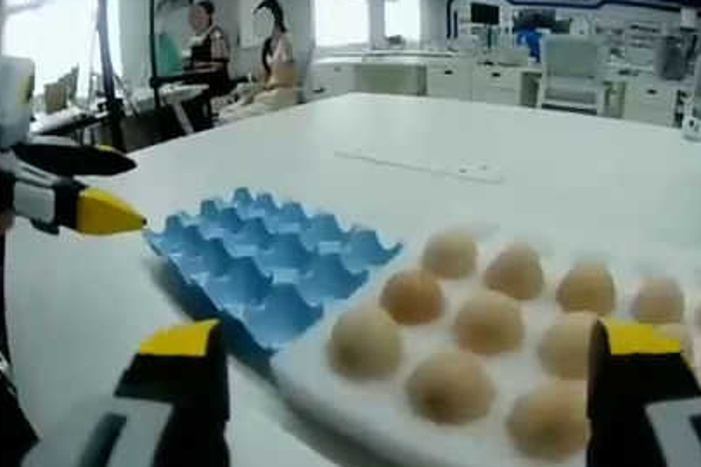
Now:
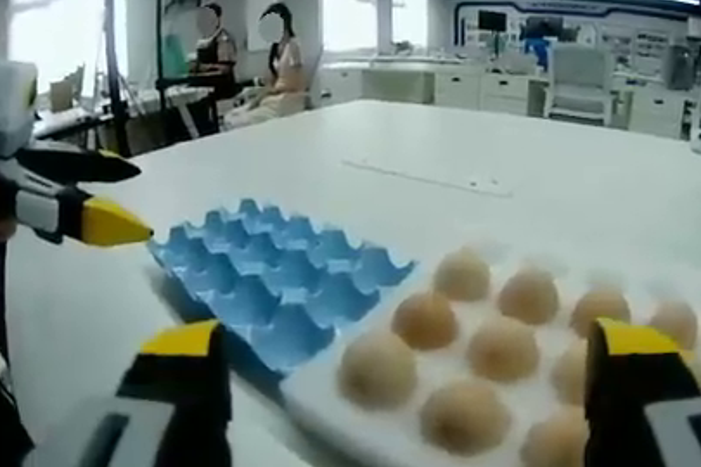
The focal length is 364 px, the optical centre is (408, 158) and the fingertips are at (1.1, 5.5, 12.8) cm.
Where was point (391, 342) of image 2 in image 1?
[379, 317]
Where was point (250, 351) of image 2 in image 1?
[243, 330]
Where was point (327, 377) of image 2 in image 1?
[317, 353]
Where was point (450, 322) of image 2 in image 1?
[437, 298]
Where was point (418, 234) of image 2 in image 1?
[407, 218]
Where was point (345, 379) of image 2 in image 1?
[334, 353]
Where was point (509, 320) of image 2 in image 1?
[495, 295]
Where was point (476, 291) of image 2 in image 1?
[463, 269]
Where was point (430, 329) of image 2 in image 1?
[417, 305]
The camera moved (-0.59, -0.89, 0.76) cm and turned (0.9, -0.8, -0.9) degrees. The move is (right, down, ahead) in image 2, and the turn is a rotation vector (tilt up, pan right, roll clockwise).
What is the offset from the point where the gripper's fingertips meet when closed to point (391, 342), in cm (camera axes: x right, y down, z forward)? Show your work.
Match in image 1: (379, 317)
Lens distortion: too large to triangulate
Depth: about 16.9 cm
Right of the camera: about -0.8 cm
Down from the camera: about 9.4 cm
From the fingertips = (right, down, depth) - fingertips = (-0.8, 9.4, 16.9) - (1.1, 5.5, 12.8) = (-1.9, 3.9, 4.1) cm
Is that point where the fingertips would close? no
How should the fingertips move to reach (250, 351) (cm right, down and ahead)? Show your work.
Match in image 1: (243, 330)
Lens distortion: too large to triangulate
Depth: about 18.8 cm
Right of the camera: about -9.8 cm
Down from the camera: about 12.1 cm
From the fingertips = (right, down, depth) - fingertips = (-9.8, 12.1, 18.8) - (1.1, 5.5, 12.8) = (-10.9, 6.6, 6.0) cm
Is that point where the fingertips would close? no
